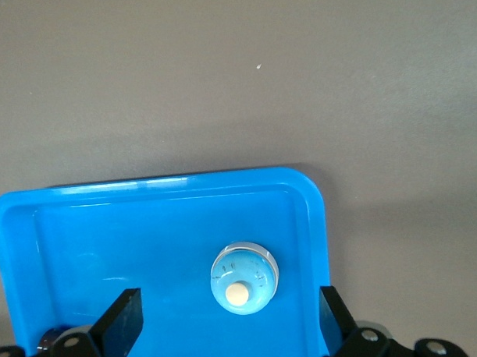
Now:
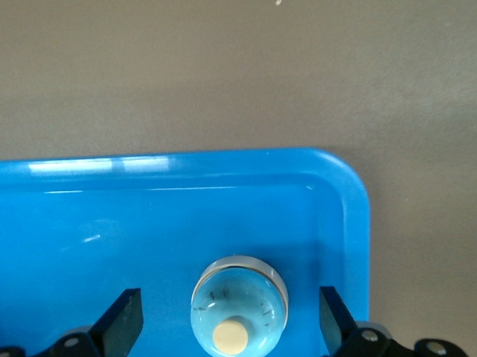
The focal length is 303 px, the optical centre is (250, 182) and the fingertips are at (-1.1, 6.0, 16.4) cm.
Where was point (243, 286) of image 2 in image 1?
[245, 261]
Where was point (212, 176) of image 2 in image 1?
[217, 189]
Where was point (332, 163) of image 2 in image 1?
[299, 176]
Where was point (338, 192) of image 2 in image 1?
[303, 196]
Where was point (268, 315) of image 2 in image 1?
[261, 279]
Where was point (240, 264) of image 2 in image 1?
[243, 247]
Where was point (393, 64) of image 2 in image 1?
[339, 104]
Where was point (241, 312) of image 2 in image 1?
[243, 278]
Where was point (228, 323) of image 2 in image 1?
[235, 285]
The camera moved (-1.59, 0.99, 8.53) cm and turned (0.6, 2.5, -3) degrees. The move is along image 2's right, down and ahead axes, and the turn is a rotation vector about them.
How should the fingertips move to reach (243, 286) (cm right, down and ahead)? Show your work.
Same point in image 1: (245, 261)
Lens distortion: small
Corrected for the turn = (245, 261) rotated by (-0.6, -2.5, 3) degrees = (227, 264)
Parallax in y = 264 - 286 = -22 px
Pixels from centre = 264 - 182 = 82 px
Depth = (focal length * move down - pixels from centre * move ahead) / parallax = (303 * 0.99 - 82 * 8.53) / (-22) = (299.97 - 699.46) / (-22) = -399.49 / (-22) = 18.2 cm
Right of the camera = (x - centre x) * depth / focal length = (243 - 250) * 18.2 / 303 = -0.4 cm
Down from the camera = (y - centre y) * depth / focal length = (286 - 182) * 18.2 / 303 = 6.2 cm
From the fingertips = (right, down, depth) - fingertips = (-0.4, 6.2, 18.2) - (-1.1, 6.0, 16.4) = (0.7, 0.2, 1.8) cm
Between the fingers? no
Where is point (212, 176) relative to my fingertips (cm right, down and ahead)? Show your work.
Same point in image 1: (217, 189)
Lens distortion: small
Corrected for the turn = (217, 189) rotated by (-0.6, -2.5, 3) degrees = (203, 190)
Parallax in y = 190 - 176 = 14 px
Pixels from centre = 190 - 182 = 8 px
Depth = (focal length * move down - pixels from centre * move ahead) / parallax = (303 * 0.99 - 8 * 8.53) / 14 = (299.97 - 68.24) / 14 = 231.73 / 14 = 16.6 cm
Right of the camera = (x - centre x) * depth / focal length = (212 - 250) * 16.6 / 303 = -2.1 cm
Down from the camera = (y - centre y) * depth / focal length = (176 - 182) * 16.6 / 303 = -0.3 cm
From the fingertips = (right, down, depth) - fingertips = (-2.1, -0.3, 16.6) - (-1.1, 6.0, 16.4) = (-1.0, -6.3, 0.2) cm
Between the fingers? no
